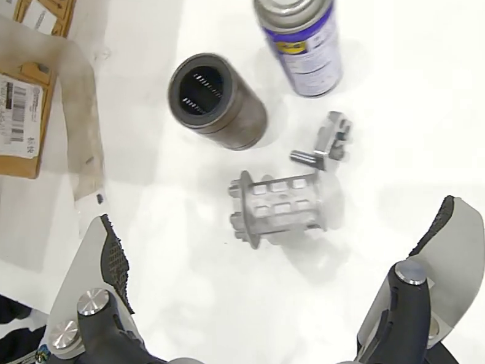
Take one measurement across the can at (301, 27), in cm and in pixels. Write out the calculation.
Real span ≈ 4.0 cm
Edges: (266, 37), (336, 19)
Span in the image = √((336 − 266)² + (37 − 19)²) = 72 px
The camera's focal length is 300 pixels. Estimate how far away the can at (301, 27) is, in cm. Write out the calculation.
Depth = focal length × real span ÷ span in the image = 300 × 4.0 ÷ 72 = 16.7 cm
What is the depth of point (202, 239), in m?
0.26
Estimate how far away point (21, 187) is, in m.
0.32
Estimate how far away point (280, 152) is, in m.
0.25
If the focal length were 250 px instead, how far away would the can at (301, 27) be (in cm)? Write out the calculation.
Depth = focal length × real span ÷ span in the image = 250 × 4.0 ÷ 72 = 13.9 cm
